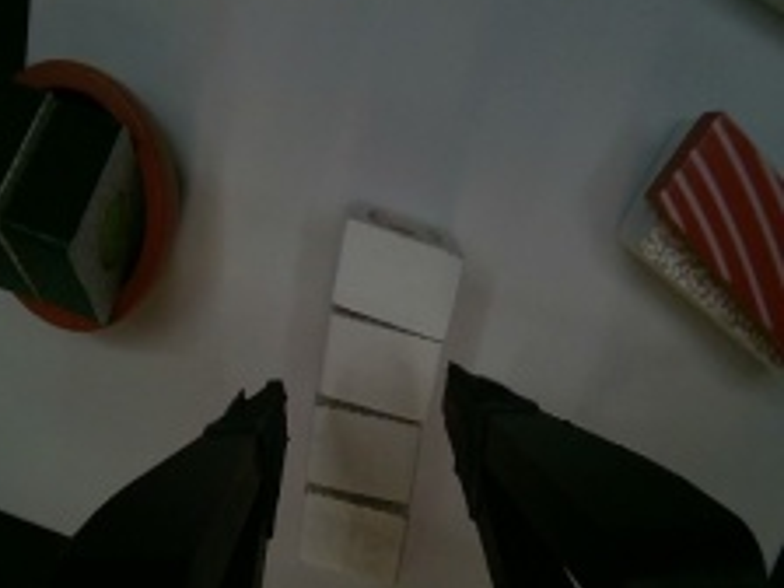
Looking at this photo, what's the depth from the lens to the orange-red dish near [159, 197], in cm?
About 18 cm
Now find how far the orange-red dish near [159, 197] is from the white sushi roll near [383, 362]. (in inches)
About 3 in
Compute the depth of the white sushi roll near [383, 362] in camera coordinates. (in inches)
About 7 in
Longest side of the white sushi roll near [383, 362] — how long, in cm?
About 3 cm
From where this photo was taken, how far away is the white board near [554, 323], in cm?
About 20 cm
